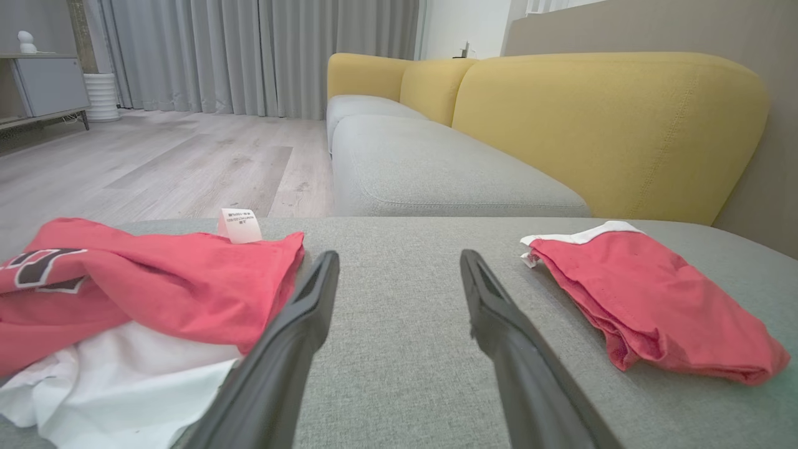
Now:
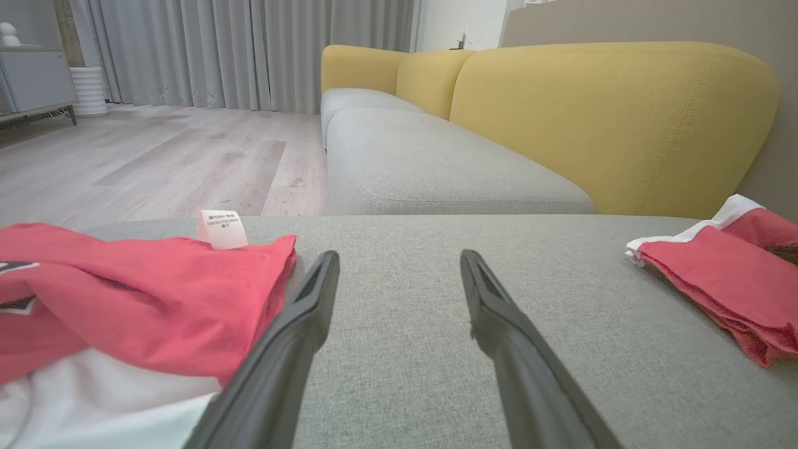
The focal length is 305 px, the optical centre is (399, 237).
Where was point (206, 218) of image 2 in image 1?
[225, 215]
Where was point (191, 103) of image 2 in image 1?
[199, 109]
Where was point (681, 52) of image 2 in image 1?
[673, 63]
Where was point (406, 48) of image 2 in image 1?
[411, 57]
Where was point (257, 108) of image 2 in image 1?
[264, 114]
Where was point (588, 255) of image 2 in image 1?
hidden
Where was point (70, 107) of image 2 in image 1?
[83, 112]
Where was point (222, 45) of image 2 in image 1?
[231, 52]
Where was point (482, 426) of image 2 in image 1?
[464, 394]
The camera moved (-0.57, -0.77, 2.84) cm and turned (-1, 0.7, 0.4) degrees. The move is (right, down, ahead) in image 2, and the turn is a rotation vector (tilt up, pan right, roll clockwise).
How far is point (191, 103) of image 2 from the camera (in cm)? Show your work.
Match in image 1: (199, 109)
Lens distortion: small
Corrected for the turn = (199, 109) rotated by (1, -0.7, -0.4) degrees = (191, 103)
Parallax in x = 191 − 191 = 0 px, too small to triangulate
Estimated depth ≈ 299.6 cm
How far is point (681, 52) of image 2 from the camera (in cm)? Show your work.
Match in image 1: (673, 63)
Lens distortion: too large to triangulate
Estimated depth ≈ 58.3 cm
